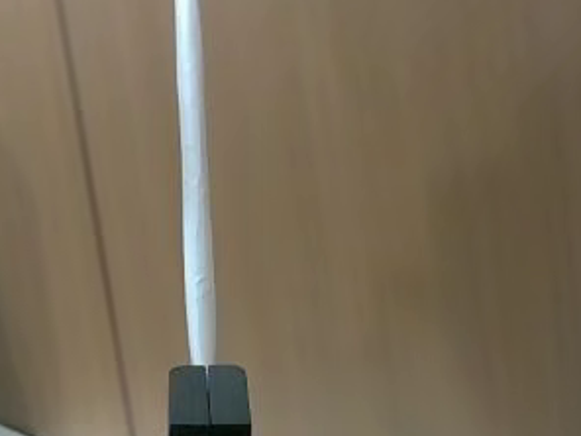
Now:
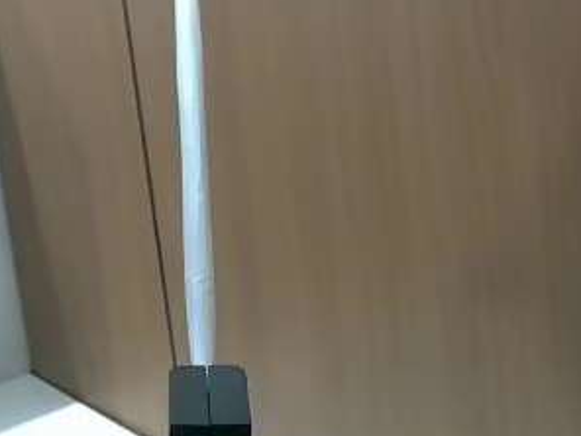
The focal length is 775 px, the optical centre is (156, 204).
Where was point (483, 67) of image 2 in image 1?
[377, 96]
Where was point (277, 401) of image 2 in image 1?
hidden
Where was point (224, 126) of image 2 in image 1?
[163, 161]
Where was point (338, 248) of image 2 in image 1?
[268, 258]
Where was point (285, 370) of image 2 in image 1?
hidden
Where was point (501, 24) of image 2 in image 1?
[388, 61]
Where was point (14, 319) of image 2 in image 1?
out of view
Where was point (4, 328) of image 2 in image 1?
out of view
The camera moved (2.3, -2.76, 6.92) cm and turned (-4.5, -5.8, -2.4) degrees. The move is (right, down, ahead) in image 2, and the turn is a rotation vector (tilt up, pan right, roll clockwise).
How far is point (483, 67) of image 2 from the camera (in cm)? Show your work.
In image 1: (377, 96)
Lens distortion: small
With the camera's turn undone = (377, 96) rotated by (4.5, 5.8, 2.4) degrees = (474, 40)
Shift in y = 40 - 67 = -27 px
Pixels from centre = 40 - 204 = -164 px
Depth = (focal length * move down - pixels from centre * move ahead) / shift = (775 * (-2.76) - (-164) * 6.92) / (-27) = (-2139 - (-1134.88)) / (-27) = -1004.12 / (-27) = 37.2 cm
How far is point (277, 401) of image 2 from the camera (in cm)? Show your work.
In image 1: hidden, so can't triangulate
Estimated depth ≈ 57.3 cm
